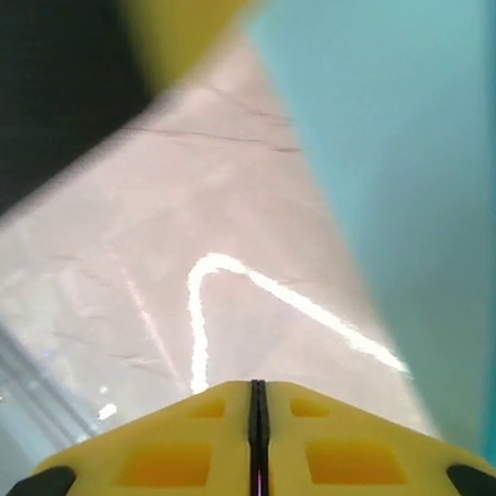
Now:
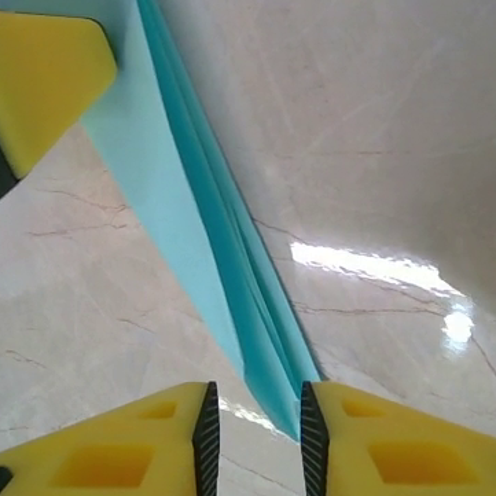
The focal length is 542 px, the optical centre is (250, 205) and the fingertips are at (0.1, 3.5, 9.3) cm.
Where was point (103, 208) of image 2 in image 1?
[257, 114]
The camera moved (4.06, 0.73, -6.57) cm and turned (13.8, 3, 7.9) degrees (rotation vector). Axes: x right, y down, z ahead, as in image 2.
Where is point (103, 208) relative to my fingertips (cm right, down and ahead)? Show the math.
Match in image 1: (257, 114)
Lens distortion: small
Without the rotation = (257, 114) rotated by (-13.8, -3, -7.9) degrees = (225, 247)
Disparity in x = 225 - 103 = 122 px
Pixels from centre = 225 - 250 = -25 px
Depth = (focal length * move right - pixels from centre * move ahead) / disparity = (542 * 4.06 - (-25) * (-6.57)) / 122 = (2200.52 - 164.25) / 122 = 2036.27 / 122 = 16.7 cm
Right of the camera = (x - centre x) * depth / focal length = (103 - 250) * 16.7 / 542 = -4.5 cm
Down from the camera = (y - centre y) * depth / focal length = (208 - 205) * 16.7 / 542 = 0.1 cm
From the fingertips = (right, down, depth) - fingertips = (-4.5, 0.1, 16.7) - (0.1, 3.5, 9.3) = (-4.6, -3.4, 7.4) cm
Would closing now pinch that exact spot? no
